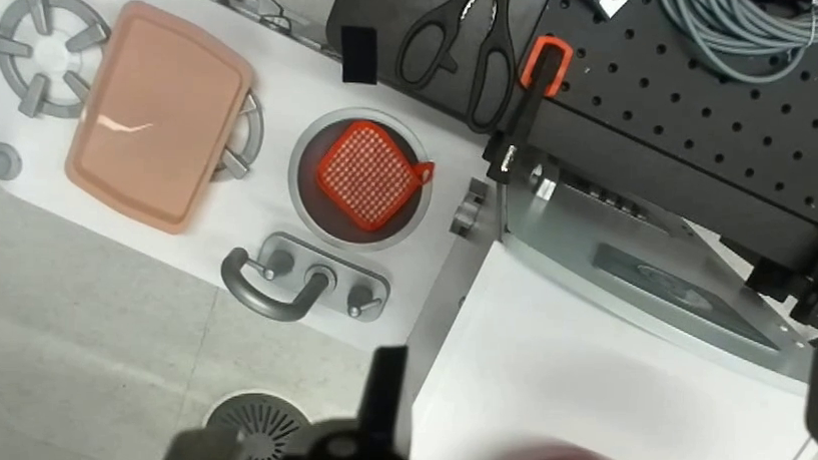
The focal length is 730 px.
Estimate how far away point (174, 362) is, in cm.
145.7
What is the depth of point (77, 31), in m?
0.80
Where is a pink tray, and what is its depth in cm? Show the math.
Pixel: (162, 118)
Edge pixels: (123, 214), (201, 28)
Apparent span = √((201 − 123)² + (214 − 28)²) = 202 px
True span ≈ 23.0 cm
Distance from the camera = focal length × true span ÷ apparent span = 730 × 23.0 ÷ 202 = 83.1 cm
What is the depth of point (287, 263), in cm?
86.5
